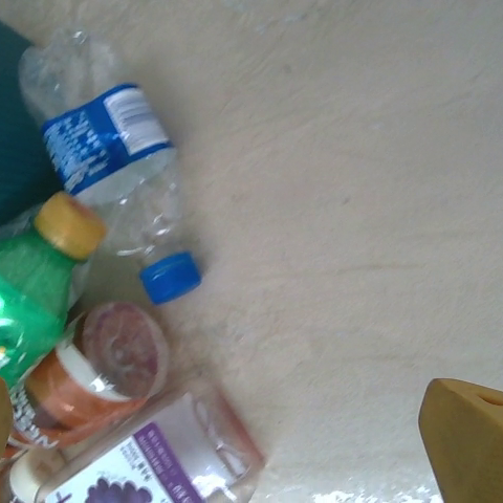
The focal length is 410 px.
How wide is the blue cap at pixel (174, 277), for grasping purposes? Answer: 1.2 in
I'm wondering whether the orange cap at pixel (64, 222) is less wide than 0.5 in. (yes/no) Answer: No.
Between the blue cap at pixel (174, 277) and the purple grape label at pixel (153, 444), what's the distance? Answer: About 3.3 in.
